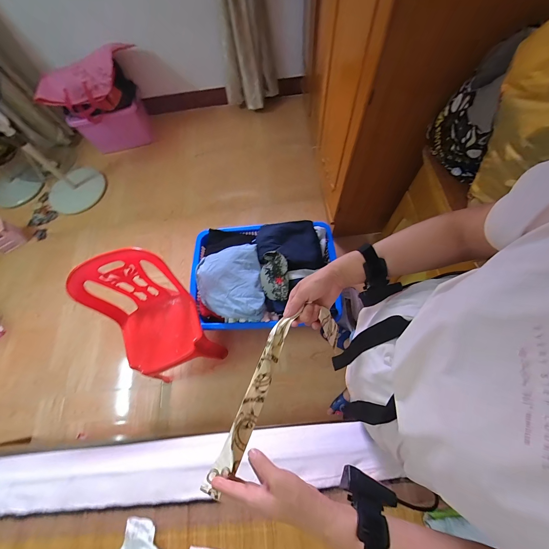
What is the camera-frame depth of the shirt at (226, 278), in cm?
112.8
